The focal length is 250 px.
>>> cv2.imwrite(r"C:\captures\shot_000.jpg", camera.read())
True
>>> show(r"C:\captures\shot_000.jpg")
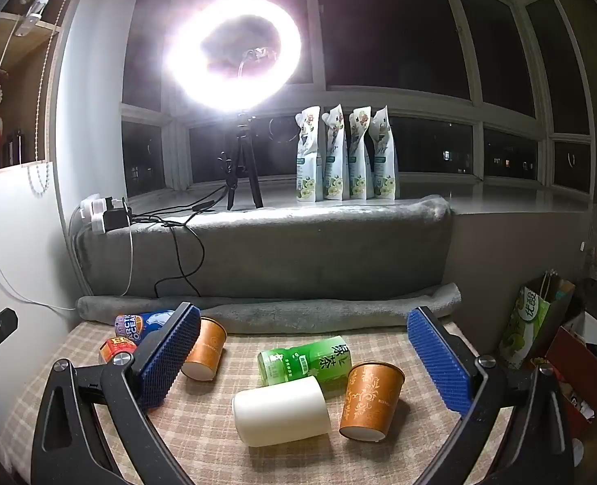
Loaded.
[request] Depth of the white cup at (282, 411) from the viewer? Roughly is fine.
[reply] 208 mm.
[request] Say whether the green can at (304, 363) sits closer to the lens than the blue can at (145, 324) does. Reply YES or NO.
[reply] YES.
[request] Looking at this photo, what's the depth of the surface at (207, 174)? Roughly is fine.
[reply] 1167 mm.
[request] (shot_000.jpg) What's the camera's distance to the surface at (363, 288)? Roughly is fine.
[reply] 446 mm.
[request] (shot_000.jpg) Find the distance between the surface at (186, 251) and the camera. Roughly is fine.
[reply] 426 mm.
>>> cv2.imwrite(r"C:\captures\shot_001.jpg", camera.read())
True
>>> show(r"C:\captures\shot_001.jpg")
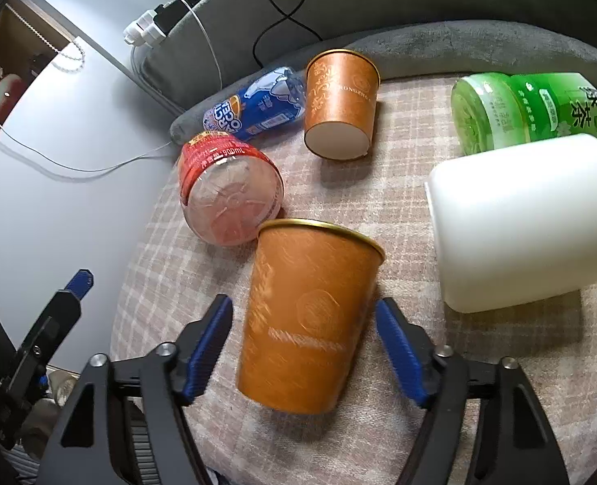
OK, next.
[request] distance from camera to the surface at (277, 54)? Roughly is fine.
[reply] 272 mm.
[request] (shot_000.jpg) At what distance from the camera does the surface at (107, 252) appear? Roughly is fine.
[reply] 433 mm.
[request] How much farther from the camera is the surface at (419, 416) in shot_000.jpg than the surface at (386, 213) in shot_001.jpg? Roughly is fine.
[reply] 64 mm.
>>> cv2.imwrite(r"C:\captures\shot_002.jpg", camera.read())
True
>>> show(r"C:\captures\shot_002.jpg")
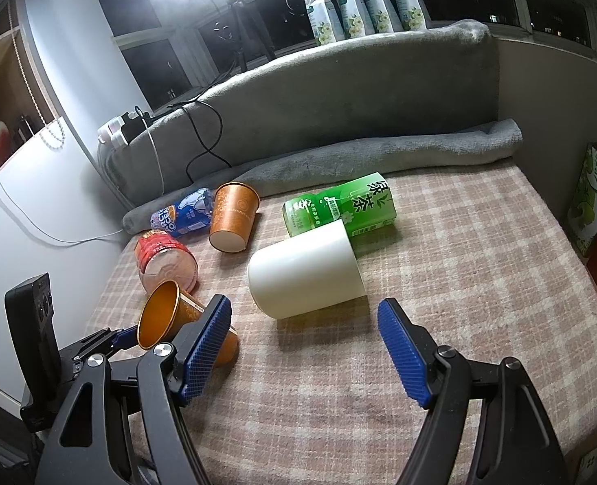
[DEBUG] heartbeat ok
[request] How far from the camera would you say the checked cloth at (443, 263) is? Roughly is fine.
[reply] 221 mm.
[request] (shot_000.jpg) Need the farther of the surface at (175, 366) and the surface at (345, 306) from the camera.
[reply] The surface at (345, 306).
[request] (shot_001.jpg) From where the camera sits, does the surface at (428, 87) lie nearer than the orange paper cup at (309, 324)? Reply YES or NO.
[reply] NO.
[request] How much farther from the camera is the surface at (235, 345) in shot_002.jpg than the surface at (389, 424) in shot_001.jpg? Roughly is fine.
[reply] 135 mm.
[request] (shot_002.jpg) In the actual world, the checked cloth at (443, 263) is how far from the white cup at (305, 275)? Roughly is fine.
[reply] 141 mm.
